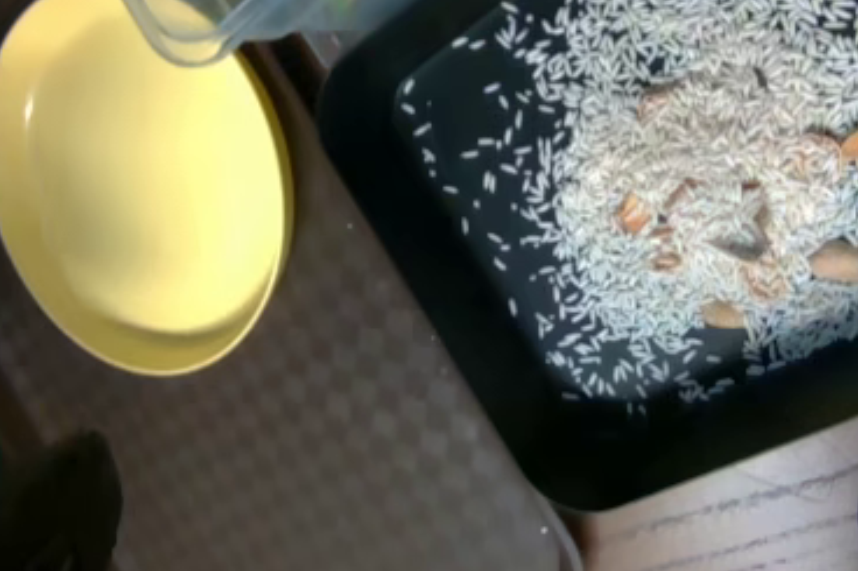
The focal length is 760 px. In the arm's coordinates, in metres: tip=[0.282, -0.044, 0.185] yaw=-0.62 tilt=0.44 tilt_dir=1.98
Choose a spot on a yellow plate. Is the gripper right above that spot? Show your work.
Yellow plate: pixel (138, 166)
Where the gripper would land: (686, 220)
Error right in the picture ≈ -0.258 m
Error up in the picture ≈ 0.005 m
Picture right, in the arm's axes = (cos(yaw), sin(yaw)) = (cos(-0.62), sin(-0.62)) = (0.814, -0.581)
Picture up, in the arm's axes = (-sin(yaw), cos(yaw)) = (0.581, 0.814)
Move = error right · picture right + error up · picture up = -0.258 · (0.814, -0.581) + 0.005 · (0.581, 0.814) = (-0.207, 0.154) m
Target = tip + move = (0.282, -0.044) + (-0.207, 0.154) = (0.075, 0.110) m
Distance to move = √((-0.207)² + 0.154²) = 0.258 m
Lined up (within 0.02 m)? 0.258 ≥ 0.02, so no
